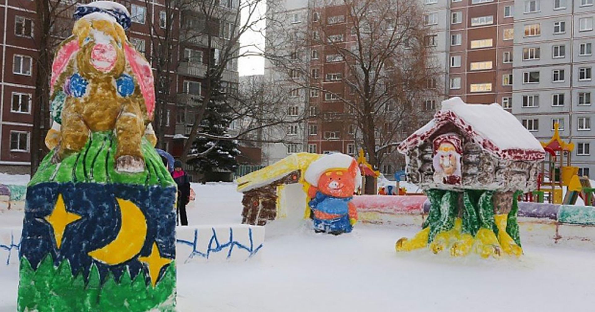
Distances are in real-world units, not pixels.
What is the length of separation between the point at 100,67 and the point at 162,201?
1.20 m

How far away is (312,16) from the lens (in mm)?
27391

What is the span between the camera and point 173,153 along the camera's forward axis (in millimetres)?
39219

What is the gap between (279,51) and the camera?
25.3 meters

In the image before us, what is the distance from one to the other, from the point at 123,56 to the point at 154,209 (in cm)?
131

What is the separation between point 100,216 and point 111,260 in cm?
36

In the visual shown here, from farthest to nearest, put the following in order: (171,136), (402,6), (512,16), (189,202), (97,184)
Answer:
(512,16) > (171,136) > (402,6) > (189,202) > (97,184)

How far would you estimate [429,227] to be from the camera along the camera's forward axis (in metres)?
10.2

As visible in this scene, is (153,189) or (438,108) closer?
(153,189)

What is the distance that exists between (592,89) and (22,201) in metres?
36.2

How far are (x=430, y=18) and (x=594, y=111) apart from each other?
1355 cm

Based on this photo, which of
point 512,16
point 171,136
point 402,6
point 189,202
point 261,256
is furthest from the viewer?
point 512,16

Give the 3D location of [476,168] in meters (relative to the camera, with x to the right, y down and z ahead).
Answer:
(2.69, 0.18, 9.23)

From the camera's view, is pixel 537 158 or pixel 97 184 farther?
pixel 537 158

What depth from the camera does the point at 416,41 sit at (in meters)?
25.0

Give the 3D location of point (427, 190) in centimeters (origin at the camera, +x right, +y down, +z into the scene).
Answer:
(214, 57, 1011)

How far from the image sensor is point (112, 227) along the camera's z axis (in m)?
4.85

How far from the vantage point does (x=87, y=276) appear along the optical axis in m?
4.82

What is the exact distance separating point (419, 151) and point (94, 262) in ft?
20.7

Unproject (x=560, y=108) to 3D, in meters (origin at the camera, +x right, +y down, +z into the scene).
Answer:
(17.83, -3.25, 41.62)

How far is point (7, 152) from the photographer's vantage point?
1293 inches

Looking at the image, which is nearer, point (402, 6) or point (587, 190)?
point (587, 190)

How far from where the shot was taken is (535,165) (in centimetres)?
995
